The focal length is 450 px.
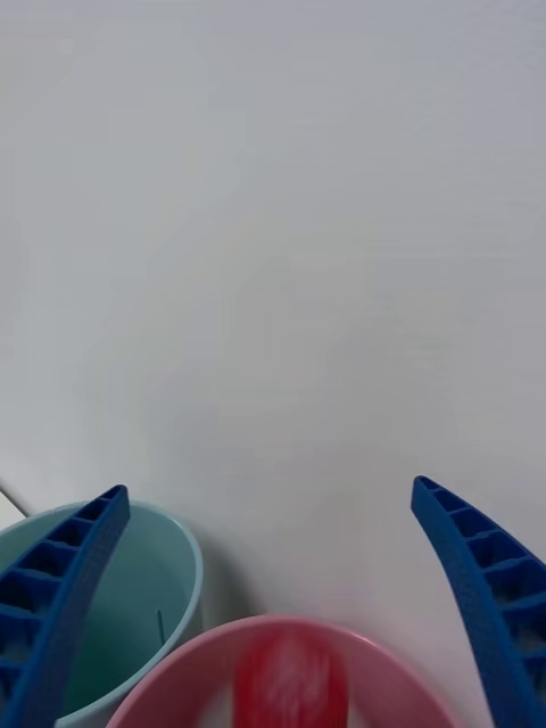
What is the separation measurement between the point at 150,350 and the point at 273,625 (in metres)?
0.191

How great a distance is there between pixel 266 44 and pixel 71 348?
11.84 inches

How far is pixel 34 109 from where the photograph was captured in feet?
1.069

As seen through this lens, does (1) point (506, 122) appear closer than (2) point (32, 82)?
Yes

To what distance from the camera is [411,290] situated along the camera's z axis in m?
0.182

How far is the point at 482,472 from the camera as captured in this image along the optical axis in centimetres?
18.5

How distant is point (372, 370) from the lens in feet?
0.672

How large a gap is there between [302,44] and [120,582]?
0.368m

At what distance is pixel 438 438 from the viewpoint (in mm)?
193

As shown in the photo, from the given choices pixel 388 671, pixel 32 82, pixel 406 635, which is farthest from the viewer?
pixel 32 82

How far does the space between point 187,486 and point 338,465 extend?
14.9 cm

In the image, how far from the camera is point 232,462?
294 millimetres

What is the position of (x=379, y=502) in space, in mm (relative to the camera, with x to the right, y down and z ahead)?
(56, 68, 225)

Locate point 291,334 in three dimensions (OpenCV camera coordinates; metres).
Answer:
(0.012, -0.017, 0.230)

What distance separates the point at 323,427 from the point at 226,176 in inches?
5.43

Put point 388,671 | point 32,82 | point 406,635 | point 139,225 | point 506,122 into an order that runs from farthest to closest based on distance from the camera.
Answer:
point 32,82, point 139,225, point 406,635, point 388,671, point 506,122

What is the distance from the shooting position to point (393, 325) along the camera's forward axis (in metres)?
0.192

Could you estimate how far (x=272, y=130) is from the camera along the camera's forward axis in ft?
0.663

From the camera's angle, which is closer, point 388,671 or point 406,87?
point 406,87

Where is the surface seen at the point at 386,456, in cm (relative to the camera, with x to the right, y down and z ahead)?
(5.6, 4.3, 21.4)

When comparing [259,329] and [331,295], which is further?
[259,329]

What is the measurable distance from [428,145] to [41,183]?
0.312 m

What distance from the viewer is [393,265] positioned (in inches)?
7.26
